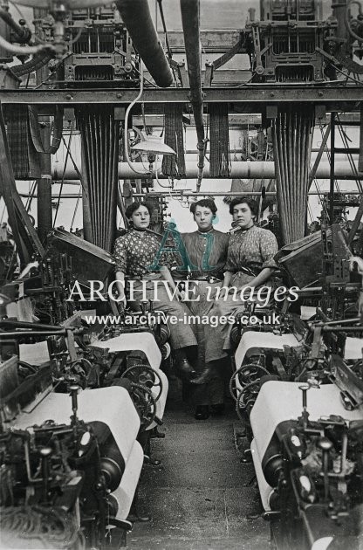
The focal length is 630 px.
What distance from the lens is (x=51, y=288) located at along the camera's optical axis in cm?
442

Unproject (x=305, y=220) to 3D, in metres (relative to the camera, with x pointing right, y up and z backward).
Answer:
(1.09, 0.48, -5.55)

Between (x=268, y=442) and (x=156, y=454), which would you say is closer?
(x=268, y=442)

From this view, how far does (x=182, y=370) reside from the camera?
569 centimetres

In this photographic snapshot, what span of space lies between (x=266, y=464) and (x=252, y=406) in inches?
35.3

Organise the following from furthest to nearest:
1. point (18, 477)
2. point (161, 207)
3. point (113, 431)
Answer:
1. point (161, 207)
2. point (113, 431)
3. point (18, 477)

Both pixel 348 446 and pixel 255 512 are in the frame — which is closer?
pixel 348 446

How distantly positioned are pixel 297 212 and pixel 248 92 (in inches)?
43.6

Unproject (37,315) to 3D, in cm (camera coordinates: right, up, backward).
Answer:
(-108, -30, -471)

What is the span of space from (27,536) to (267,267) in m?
4.03

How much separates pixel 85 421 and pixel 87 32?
3877mm

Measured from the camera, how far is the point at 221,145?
5551mm

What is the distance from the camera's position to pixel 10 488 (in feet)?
6.79

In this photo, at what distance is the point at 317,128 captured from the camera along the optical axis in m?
12.1

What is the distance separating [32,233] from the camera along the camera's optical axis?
4672 mm

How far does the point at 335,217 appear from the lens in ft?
27.6

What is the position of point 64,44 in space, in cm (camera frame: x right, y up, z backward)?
(-34, 67, -184)

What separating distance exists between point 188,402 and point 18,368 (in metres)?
2.53

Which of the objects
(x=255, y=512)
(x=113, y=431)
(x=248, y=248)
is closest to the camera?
(x=113, y=431)

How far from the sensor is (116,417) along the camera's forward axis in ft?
9.57

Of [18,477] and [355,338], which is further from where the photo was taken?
[355,338]

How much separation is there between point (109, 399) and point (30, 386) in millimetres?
397

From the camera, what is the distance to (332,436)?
2291 mm
